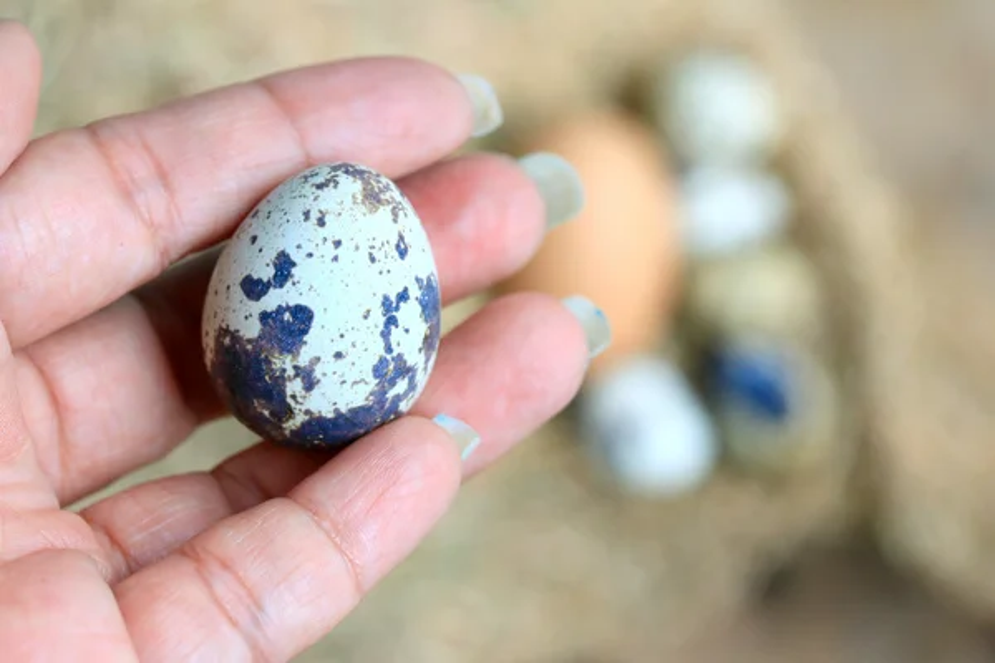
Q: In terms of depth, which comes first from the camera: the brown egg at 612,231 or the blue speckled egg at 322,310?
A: the blue speckled egg
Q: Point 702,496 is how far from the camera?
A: about 31.5 centimeters
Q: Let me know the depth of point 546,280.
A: about 30.1 centimeters
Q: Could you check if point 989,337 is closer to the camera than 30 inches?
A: yes
